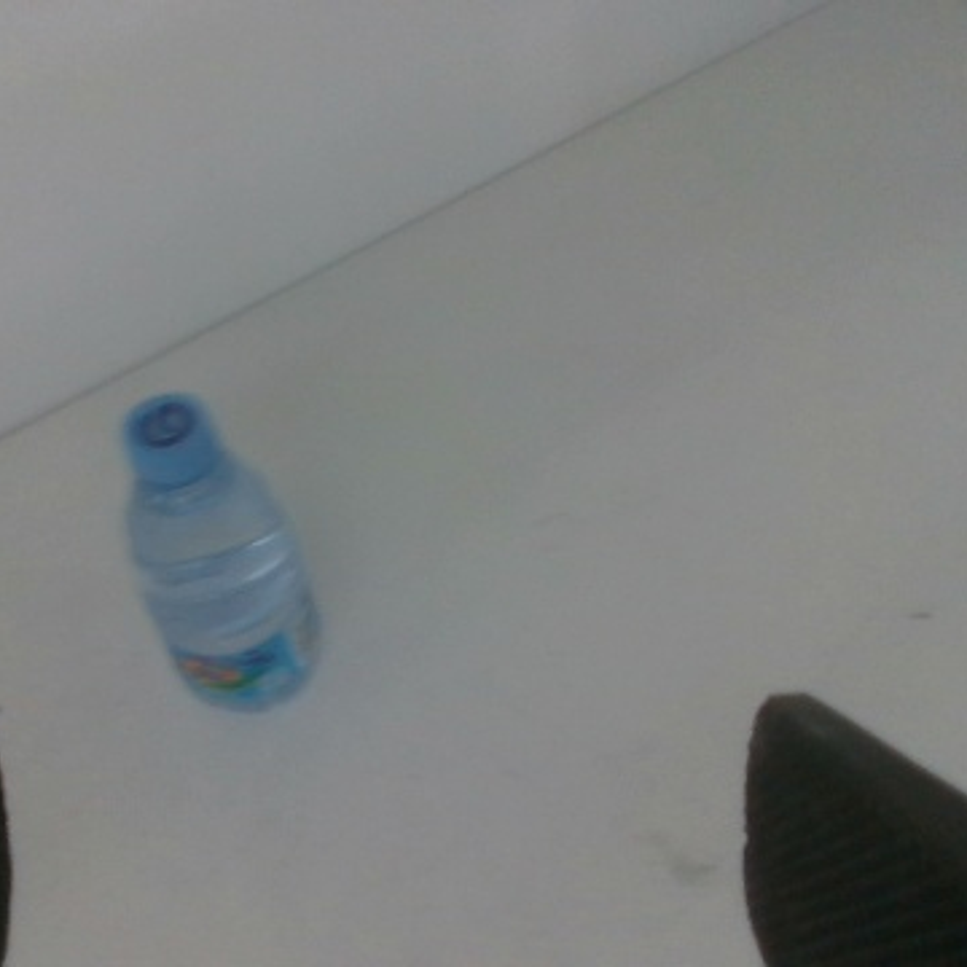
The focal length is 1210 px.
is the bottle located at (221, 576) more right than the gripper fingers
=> no
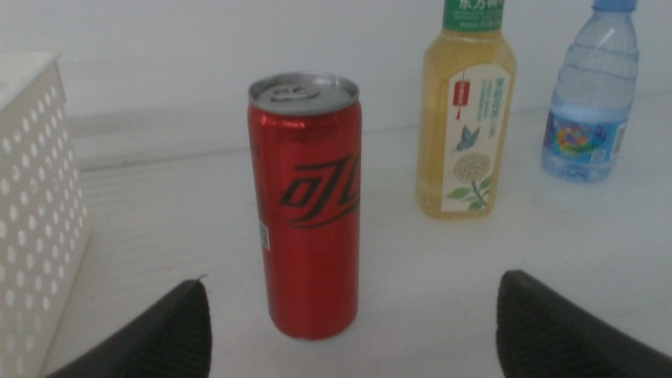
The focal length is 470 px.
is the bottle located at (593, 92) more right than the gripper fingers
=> yes
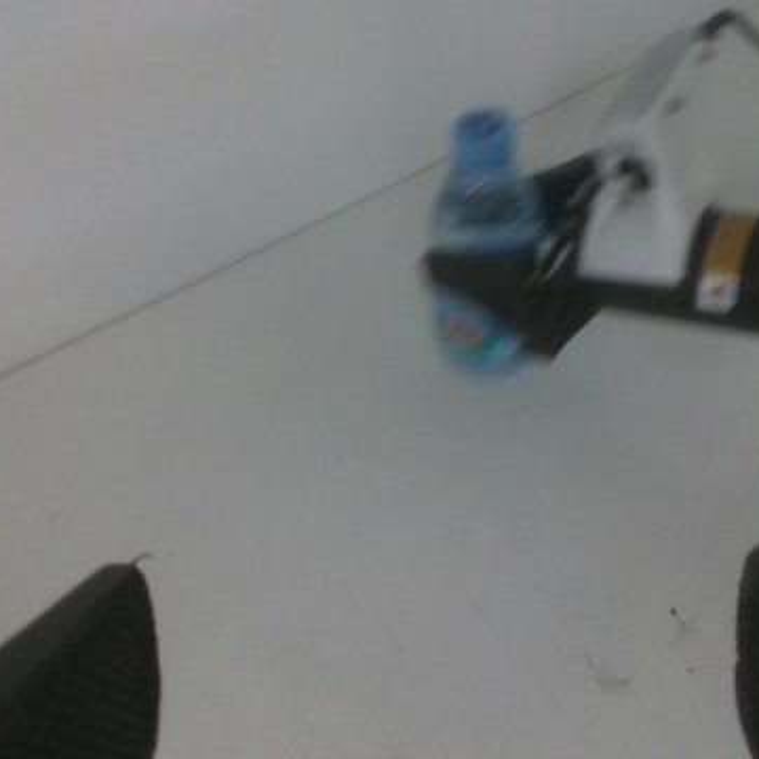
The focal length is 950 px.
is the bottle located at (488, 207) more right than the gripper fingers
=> yes
